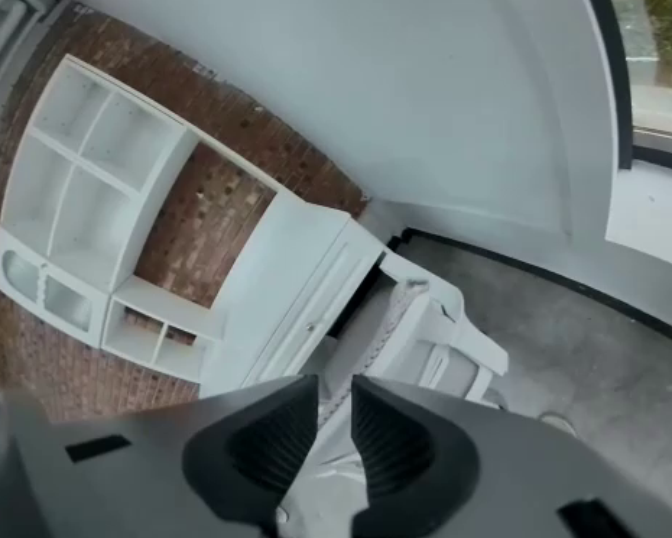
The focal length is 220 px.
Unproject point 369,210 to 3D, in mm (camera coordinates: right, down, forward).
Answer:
(199, -353, 1283)

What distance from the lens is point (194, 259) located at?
991mm

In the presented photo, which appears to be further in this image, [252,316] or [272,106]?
[272,106]

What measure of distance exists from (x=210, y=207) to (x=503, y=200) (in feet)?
3.83

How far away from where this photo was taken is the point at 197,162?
857mm

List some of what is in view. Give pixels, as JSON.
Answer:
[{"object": "chair", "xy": [431, 333]}]

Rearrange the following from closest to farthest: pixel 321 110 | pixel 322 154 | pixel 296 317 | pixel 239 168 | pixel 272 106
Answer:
pixel 296 317 → pixel 321 110 → pixel 272 106 → pixel 239 168 → pixel 322 154

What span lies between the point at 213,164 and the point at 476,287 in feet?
4.39

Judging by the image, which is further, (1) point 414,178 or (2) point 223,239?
(2) point 223,239

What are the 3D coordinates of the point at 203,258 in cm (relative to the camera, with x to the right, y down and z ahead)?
(-67.1, -5.6, 100.9)

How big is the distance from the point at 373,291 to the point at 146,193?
1254 mm

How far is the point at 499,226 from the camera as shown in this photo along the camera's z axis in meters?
0.65

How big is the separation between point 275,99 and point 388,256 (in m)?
0.80

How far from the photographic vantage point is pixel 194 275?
101.5cm

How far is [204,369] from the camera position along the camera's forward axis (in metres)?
0.92

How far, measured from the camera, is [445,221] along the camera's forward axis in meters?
0.92

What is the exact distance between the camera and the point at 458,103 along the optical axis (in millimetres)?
348

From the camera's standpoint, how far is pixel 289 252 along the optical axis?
694 mm
